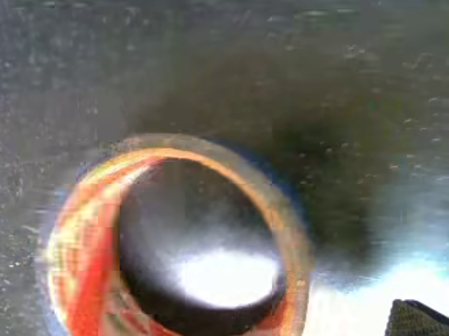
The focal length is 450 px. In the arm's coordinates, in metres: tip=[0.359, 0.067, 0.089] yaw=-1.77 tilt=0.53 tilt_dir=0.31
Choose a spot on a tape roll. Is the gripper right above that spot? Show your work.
Tape roll: pixel (178, 268)
Where the gripper would land: (243, 241)
Offset right in the image ≈ -0.027 m
Offset up in the image ≈ -0.015 m
Image right, in the arm's axes = (cos(yaw), sin(yaw)) = (cos(-1.77), sin(-1.77)) = (-0.198, -0.980)
Image up, in the arm's axes = (-sin(yaw), cos(yaw)) = (0.980, -0.198)
Move = offset right × image right + offset up × image up = -0.027 × (-0.198, -0.980) + (-0.015) × (0.980, -0.198) = (-0.009, 0.029) m
New position = tip + move = (0.359, 0.067) + (-0.009, 0.029) = (0.350, 0.096) m
Distance to move = √((-0.009)² + 0.029²) = 0.030 m
Lined up (within 0.02 m)? 0.030 ≥ 0.02, so no
